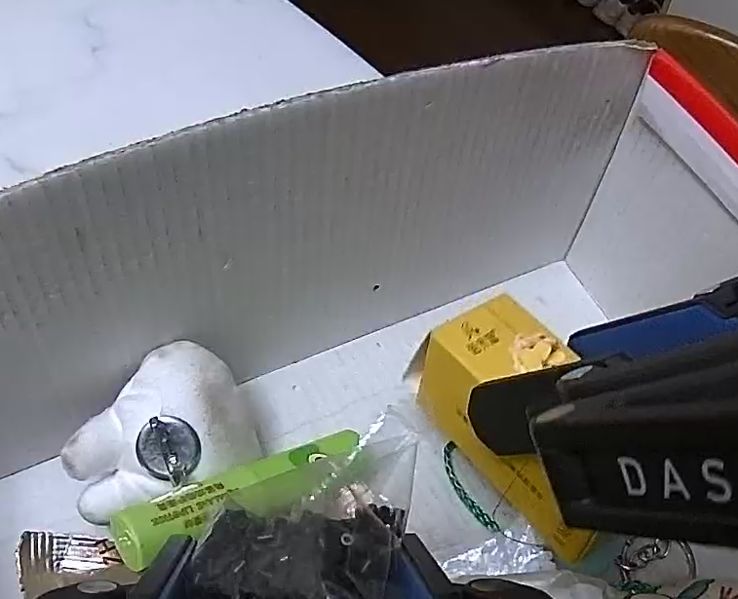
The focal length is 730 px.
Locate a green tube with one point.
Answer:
[231, 503]

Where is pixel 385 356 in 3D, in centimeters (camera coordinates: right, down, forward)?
(0.6, 2.0, 25.6)

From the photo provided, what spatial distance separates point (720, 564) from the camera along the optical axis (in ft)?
0.703

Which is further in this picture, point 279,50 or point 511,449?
point 279,50

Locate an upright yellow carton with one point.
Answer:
[471,363]

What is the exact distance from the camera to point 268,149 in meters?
0.175

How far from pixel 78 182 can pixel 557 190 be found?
0.543 ft

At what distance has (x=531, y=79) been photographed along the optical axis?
20.2cm

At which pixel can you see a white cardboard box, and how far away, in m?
(260, 237), 0.196 m

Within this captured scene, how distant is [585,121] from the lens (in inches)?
9.03

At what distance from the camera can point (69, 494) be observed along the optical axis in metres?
0.211

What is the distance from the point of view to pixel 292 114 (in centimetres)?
17.1

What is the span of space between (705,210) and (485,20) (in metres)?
1.797

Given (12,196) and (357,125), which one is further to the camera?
(357,125)

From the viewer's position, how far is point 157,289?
189 millimetres

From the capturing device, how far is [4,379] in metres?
0.179

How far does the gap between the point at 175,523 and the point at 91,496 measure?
3.6 cm

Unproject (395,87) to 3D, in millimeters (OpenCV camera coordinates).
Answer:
(7, -54, 181)

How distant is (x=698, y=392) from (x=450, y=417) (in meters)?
0.123

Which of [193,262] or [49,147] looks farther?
[49,147]
